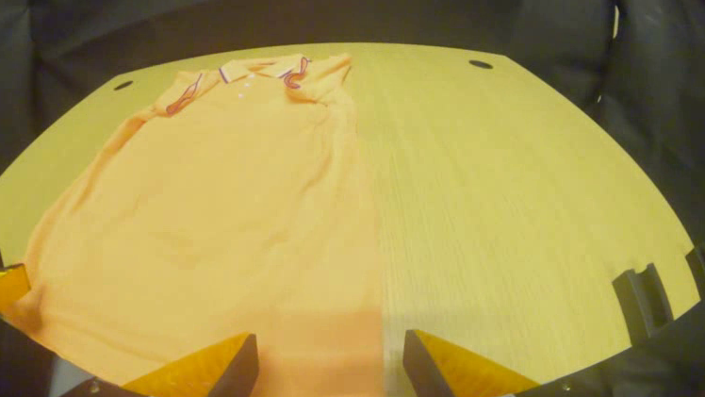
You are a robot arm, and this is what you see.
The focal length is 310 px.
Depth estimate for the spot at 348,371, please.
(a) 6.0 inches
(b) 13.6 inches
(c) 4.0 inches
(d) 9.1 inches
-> (a)
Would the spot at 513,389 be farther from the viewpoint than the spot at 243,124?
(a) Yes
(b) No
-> (b)
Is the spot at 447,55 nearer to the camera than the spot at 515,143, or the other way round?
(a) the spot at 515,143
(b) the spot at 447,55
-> (a)
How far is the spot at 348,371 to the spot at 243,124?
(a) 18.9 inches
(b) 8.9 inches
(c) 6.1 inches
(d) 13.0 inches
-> (d)
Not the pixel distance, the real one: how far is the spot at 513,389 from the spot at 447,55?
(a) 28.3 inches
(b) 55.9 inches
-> (a)
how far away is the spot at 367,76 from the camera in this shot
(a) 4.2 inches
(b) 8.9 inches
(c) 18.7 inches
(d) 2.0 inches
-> (c)
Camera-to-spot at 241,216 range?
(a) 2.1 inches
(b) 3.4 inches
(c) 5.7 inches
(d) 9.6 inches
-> (d)
